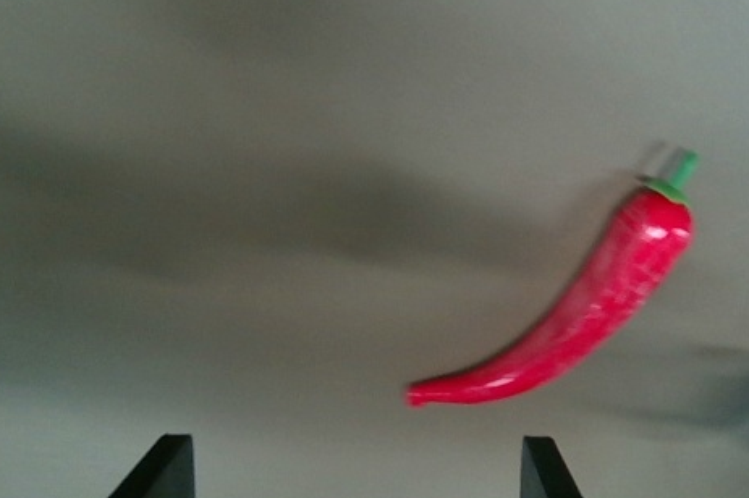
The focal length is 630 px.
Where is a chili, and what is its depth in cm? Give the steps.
Location: (570, 309)
Opposite edges: (461, 403), (686, 208)
Span in pixels = sqrt((686 - 461)^2 + (403 - 208)^2) = 298 px
True span: about 14.1 cm
Depth = focal length * true span / span in pixels = 630 * 14.1 / 298 = 29.8 cm
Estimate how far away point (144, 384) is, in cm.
28.1
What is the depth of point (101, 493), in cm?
31.1
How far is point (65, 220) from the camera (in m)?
0.234
